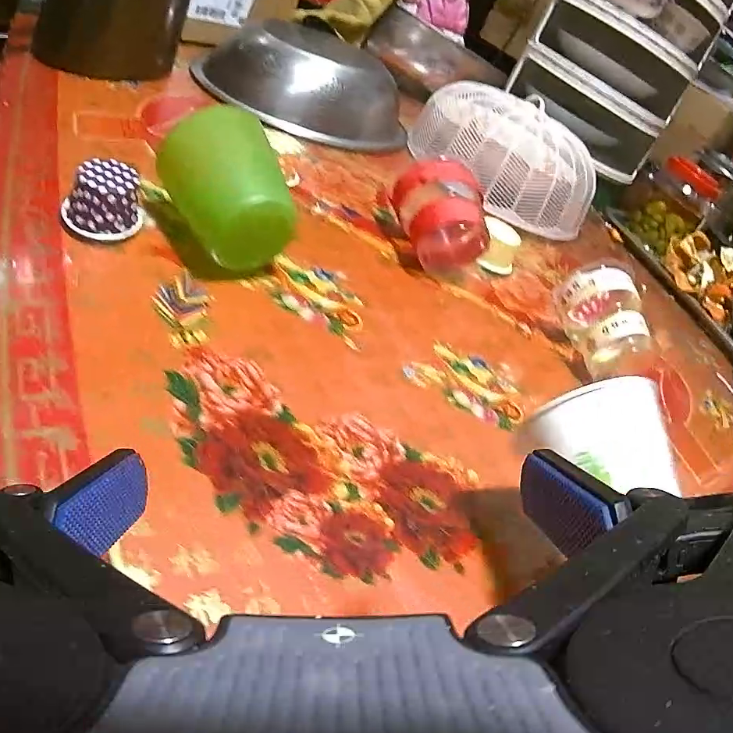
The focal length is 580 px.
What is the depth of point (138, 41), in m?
0.48
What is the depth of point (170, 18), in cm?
49.8
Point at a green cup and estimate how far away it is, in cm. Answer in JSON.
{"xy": [228, 194], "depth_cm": 30.1}
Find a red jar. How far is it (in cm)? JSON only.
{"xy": [443, 222], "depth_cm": 38.9}
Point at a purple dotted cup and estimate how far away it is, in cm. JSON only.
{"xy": [103, 198], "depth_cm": 29.6}
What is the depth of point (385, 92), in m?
0.59
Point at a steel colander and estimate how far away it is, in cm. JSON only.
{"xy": [302, 85], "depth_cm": 53.2}
